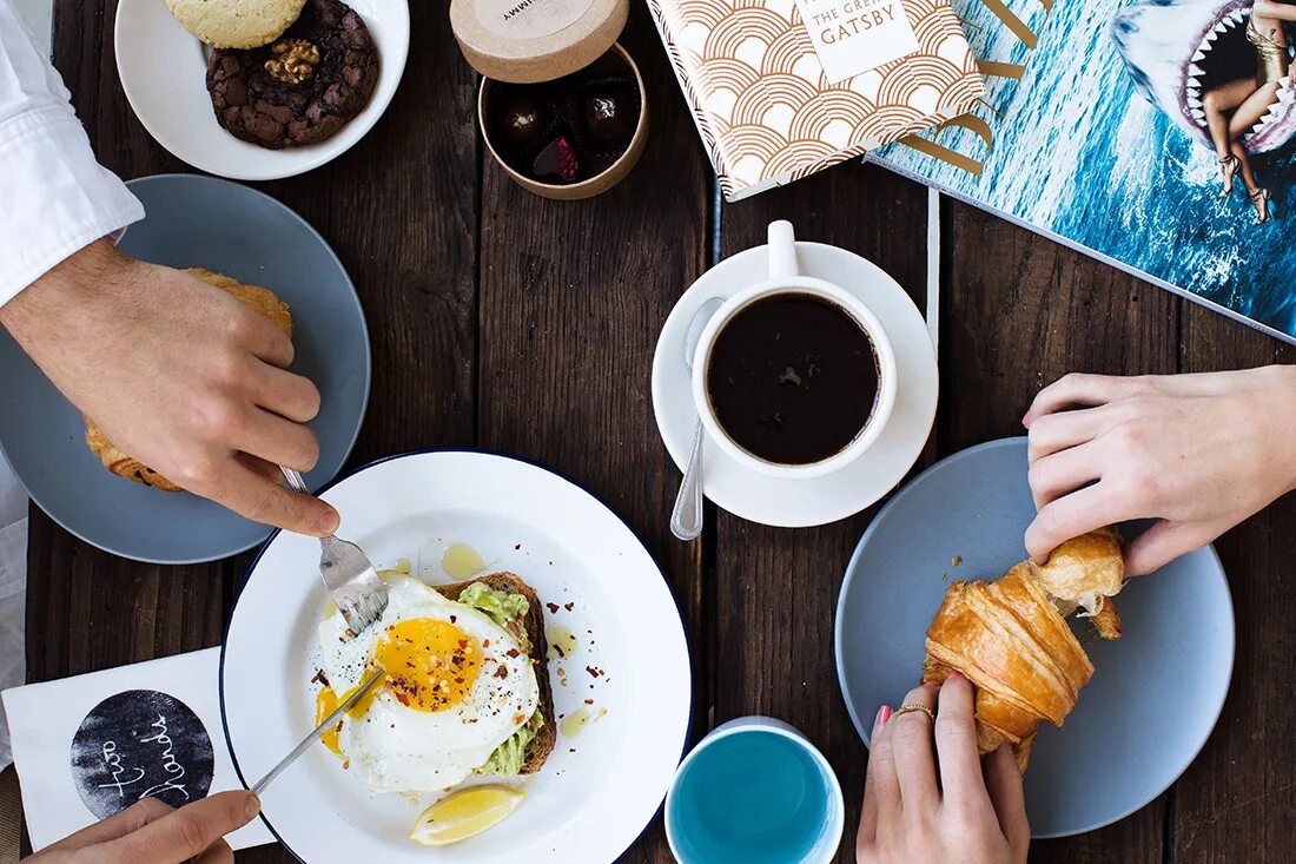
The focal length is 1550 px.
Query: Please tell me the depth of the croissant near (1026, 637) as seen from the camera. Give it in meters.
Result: 0.800 meters.
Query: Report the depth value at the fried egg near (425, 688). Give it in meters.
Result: 0.857 meters.
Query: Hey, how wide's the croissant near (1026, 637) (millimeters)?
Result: 85 millimeters.
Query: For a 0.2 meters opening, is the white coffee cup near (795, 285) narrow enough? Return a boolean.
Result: True
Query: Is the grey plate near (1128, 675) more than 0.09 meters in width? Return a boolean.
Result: True
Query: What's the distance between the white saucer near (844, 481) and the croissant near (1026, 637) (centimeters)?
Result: 12.4 centimeters.
